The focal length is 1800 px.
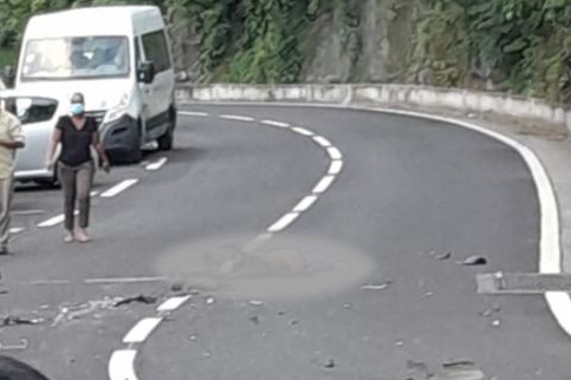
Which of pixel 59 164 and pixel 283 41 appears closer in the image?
pixel 59 164

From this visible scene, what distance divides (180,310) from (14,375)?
17.5 feet

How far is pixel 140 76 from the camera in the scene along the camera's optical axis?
1173 inches

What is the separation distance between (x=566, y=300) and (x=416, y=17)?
3438 cm

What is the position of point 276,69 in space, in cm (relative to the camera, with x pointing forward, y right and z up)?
(5365, -28, 361)

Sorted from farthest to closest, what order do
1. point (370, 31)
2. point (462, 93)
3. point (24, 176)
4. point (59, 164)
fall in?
point (370, 31) → point (462, 93) → point (24, 176) → point (59, 164)

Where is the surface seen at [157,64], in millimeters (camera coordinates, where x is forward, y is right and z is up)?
(31538, -2237, 2206)

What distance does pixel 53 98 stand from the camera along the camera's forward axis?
26.7m

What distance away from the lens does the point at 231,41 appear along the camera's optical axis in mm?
57489

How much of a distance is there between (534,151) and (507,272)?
12.9m

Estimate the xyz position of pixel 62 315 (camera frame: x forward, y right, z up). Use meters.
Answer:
(14.46, -1.80, -1.01)

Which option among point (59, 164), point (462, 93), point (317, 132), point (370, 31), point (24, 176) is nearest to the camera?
point (59, 164)

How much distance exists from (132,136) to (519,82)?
1329cm

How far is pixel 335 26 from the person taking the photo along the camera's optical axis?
52.6 m

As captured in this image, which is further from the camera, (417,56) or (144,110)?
(417,56)

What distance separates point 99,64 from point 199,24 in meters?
27.8

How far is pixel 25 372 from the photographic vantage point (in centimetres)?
941

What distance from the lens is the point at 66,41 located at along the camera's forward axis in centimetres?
3042

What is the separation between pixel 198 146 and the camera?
3296 centimetres

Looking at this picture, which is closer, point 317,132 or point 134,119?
point 134,119

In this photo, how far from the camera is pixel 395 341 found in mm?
12926

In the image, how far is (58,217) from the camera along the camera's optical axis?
22.6 meters

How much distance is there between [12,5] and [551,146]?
132 ft
